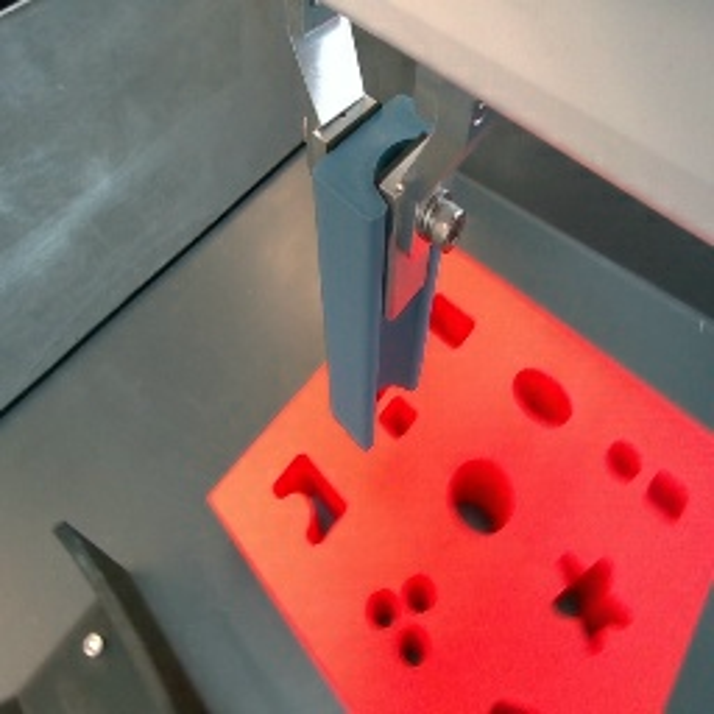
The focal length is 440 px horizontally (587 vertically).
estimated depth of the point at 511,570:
23.4 centimetres
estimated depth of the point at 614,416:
26.8 centimetres
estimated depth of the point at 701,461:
25.1 centimetres
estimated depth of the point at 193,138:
44.6 centimetres
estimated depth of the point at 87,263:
39.6 centimetres
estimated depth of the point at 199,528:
31.1 centimetres
